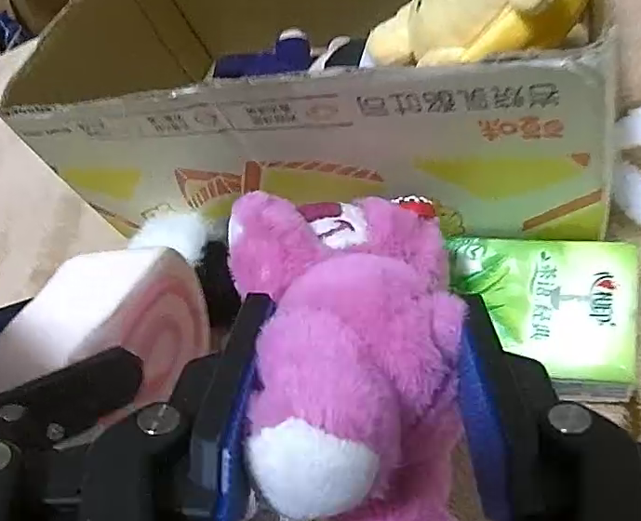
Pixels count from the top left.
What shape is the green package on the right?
Rectangular
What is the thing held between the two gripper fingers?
It is a fluffy pink and white stuffed animal.
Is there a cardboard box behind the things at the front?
Yes, an open cardboard box stands behind them.
depth from camera for the point at <357, 86>
(in millimetres) Leave out the unit.
150
Which is further off, the magenta bear plush at <357, 366> or the point at <47, 144>?
point at <47, 144>
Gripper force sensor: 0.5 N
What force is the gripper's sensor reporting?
0.5 N
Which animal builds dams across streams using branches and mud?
The beaver
